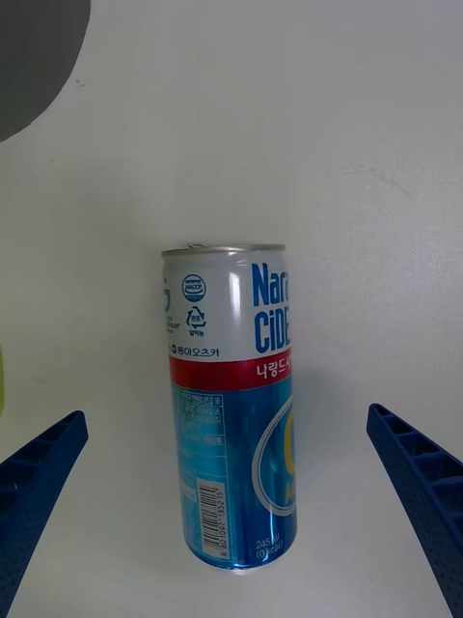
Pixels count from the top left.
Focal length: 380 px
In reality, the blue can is 4.9 cm wide.
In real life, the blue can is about 12.8 cm long.
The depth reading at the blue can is 14.1 cm.
